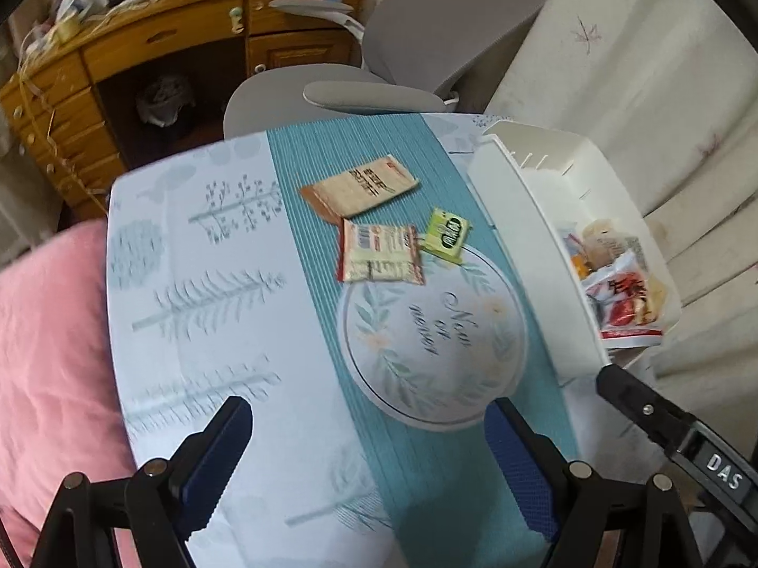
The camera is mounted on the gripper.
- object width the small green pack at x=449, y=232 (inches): 1.7
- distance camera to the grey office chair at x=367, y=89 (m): 0.392
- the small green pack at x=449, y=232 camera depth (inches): 12.9
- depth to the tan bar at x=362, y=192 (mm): 330
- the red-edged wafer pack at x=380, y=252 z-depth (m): 0.310
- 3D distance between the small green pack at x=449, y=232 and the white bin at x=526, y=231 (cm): 8.5
